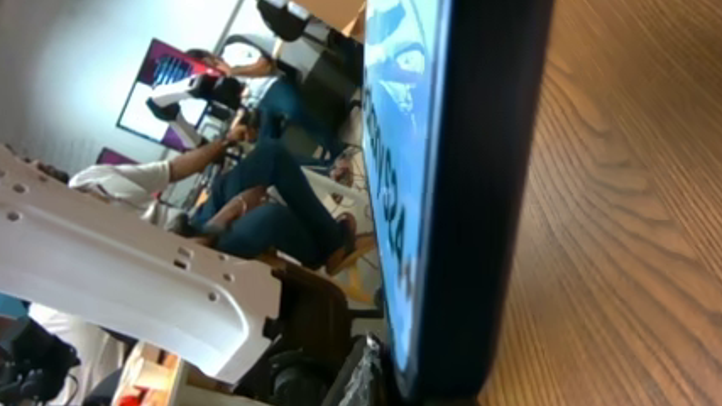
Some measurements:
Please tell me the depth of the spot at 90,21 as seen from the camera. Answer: 3.72 m
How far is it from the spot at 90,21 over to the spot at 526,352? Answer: 4.05 m
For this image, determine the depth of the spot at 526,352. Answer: 0.38 m
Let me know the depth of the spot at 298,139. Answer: 3.68 m
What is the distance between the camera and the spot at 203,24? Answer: 3.79 m
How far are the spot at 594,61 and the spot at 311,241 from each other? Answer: 1.83 m
